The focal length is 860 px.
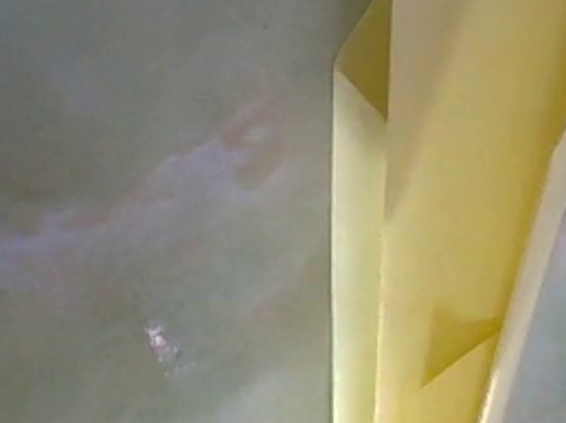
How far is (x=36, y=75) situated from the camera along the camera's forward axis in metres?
0.080

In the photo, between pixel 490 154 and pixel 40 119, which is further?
pixel 490 154

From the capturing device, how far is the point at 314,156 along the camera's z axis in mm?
106

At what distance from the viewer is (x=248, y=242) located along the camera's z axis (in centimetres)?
10.2

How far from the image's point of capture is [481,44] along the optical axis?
0.394 feet

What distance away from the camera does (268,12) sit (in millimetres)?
96

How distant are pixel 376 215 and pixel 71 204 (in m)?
0.045

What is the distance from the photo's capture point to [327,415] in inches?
4.66

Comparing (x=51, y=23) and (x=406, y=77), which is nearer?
(x=51, y=23)

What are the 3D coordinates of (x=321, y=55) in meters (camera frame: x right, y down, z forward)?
(0.005, -0.019, 0.103)

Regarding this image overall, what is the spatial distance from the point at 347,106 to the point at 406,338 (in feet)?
0.122

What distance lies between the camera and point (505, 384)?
0.489ft

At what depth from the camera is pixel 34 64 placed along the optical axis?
80 millimetres

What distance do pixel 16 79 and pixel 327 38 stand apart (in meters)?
0.039

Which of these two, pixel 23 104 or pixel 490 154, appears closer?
pixel 23 104

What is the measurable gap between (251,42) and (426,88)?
3.0 cm

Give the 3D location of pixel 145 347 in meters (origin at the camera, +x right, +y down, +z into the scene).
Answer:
(-0.015, 0.015, 0.095)

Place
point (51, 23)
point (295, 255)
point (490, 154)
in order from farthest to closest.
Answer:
point (490, 154) > point (295, 255) > point (51, 23)

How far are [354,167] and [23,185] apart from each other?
44 millimetres

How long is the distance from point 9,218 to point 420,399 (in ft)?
0.237

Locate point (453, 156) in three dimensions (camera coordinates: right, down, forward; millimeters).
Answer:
(24, -8, 122)

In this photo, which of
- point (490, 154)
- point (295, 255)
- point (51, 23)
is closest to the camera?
point (51, 23)

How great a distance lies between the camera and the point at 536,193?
141mm
